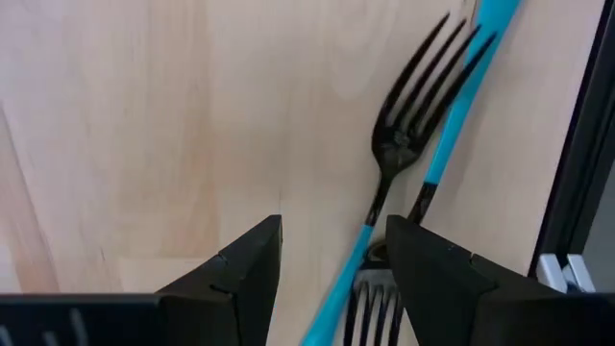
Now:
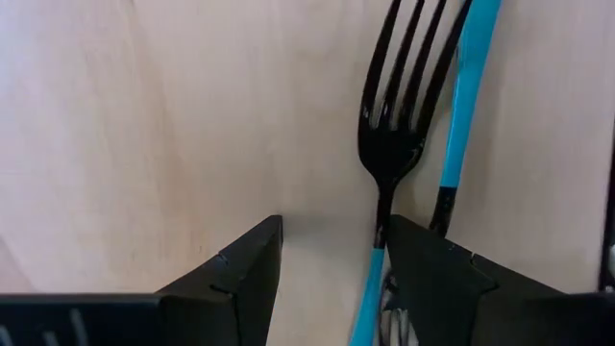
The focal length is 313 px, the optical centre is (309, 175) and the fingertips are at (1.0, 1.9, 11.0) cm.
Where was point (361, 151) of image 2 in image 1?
[373, 142]
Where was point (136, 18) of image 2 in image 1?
out of view
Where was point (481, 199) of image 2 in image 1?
[455, 196]
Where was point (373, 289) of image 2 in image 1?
[354, 263]
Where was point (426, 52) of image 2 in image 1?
[443, 77]
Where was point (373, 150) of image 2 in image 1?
[383, 145]
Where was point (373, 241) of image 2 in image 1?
[365, 220]
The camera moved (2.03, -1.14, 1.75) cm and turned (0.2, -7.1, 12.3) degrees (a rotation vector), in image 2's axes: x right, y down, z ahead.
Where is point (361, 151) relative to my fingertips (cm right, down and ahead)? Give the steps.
Match in image 1: (373, 142)
Lens distortion: small
With the camera's turn undone = (373, 142) rotated by (-0.2, 7.1, -12.3) degrees = (406, 125)
Disparity in x = 406 - 361 = 45 px
Pixels from centre = 406 - 309 = 97 px
Depth = (focal length * move right - pixels from centre * move ahead) / disparity = (313 * 2.03 - 97 * 1.75) / 45 = (635.39 - 169.75) / 45 = 465.64 / 45 = 10.3 cm
Right of the camera = (x - centre x) * depth / focal length = (361 - 309) * 10.3 / 313 = 1.7 cm
Down from the camera = (y - centre y) * depth / focal length = (151 - 175) * 10.3 / 313 = -0.8 cm
From the fingertips = (right, down, depth) - fingertips = (1.7, -0.8, 10.3) - (1.0, 1.9, 11.0) = (0.7, -2.7, -0.7) cm
If I closed now, would that point be between the fingertips? no
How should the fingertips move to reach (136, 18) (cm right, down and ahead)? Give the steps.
Match in image 1: out of view, so can't triangulate
Depth ~ 9.1 cm
Right of the camera = (x - centre x) * depth / focal length = (136 - 309) * 9.1 / 313 = -5.0 cm
Down from the camera = (y - centre y) * depth / focal length = (18 - 175) * 9.1 / 313 = -4.6 cm
From the fingertips = (right, down, depth) - fingertips = (-5.0, -4.6, 9.1) - (1.0, 1.9, 11.0) = (-6.0, -6.5, -1.9) cm
If I closed now, would that point be between the fingertips? no
